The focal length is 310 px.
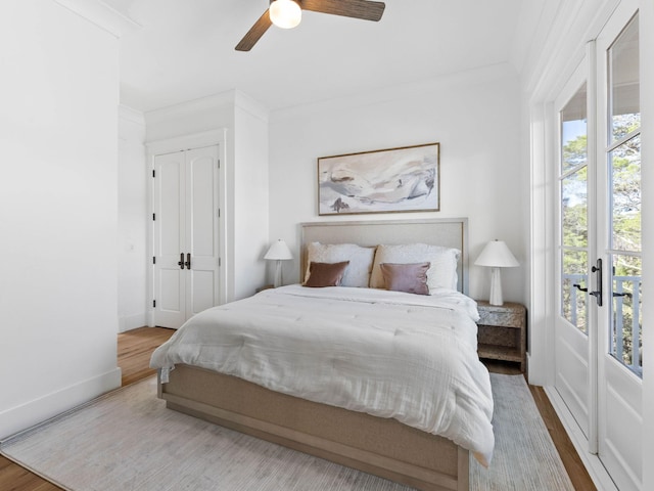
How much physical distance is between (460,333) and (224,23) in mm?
2751

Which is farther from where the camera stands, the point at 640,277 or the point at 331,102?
the point at 331,102

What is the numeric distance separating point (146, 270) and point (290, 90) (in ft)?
9.66

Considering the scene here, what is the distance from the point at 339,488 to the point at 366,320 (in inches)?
31.6

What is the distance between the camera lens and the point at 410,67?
3.01 meters

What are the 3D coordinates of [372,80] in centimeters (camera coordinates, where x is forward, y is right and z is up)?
(324, 48, 173)

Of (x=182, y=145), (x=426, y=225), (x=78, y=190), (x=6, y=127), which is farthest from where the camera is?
(x=182, y=145)

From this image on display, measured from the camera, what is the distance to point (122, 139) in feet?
12.6

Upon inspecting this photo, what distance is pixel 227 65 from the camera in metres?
3.01

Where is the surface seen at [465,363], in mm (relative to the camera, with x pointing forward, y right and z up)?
(1404, 628, -536)

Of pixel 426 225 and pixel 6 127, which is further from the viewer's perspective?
pixel 426 225

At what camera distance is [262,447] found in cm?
171

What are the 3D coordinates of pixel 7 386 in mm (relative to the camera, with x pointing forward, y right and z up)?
(1819, -1878, -826)

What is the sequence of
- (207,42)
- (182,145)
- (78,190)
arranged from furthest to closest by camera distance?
1. (182,145)
2. (207,42)
3. (78,190)

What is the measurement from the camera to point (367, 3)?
177 cm

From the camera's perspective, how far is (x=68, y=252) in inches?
83.0

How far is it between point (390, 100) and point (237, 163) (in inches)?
73.6

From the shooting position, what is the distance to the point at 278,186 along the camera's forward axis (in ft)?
13.2

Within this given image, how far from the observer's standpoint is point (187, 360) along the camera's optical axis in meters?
1.93

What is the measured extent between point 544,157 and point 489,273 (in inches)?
45.4

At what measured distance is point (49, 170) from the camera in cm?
201

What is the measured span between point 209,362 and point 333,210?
228cm

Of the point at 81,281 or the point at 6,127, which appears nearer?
the point at 6,127
